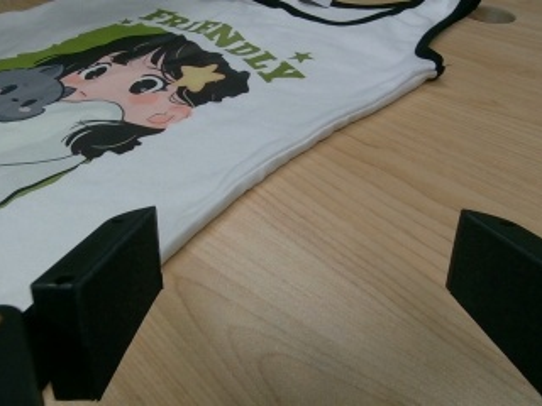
Looking at this photo, what's the depth of point (271, 296)?
a: 92 mm
b: 60 mm
c: 141 mm
=> c: 141 mm
Looking at this photo, what's the depth of point (94, 345)?
a: 65 mm
b: 145 mm
c: 97 mm
d: 43 mm
=> a: 65 mm
Looking at this photo, what's the depth of point (400, 232)?
a: 345 mm
b: 164 mm
=> b: 164 mm
Looking at this photo, what's the depth of point (510, 58)?
a: 288 mm
b: 155 mm
c: 534 mm
=> a: 288 mm
Looking at this photo, what's the depth of point (266, 36)?
a: 494 mm
b: 183 mm
c: 301 mm
=> c: 301 mm
Looking at this photo, what's the depth of point (31, 109)?
a: 225 mm
b: 447 mm
c: 113 mm
d: 889 mm
=> a: 225 mm
How far back from the lens is point (320, 257)?
a: 338 mm
b: 154 mm
=> b: 154 mm
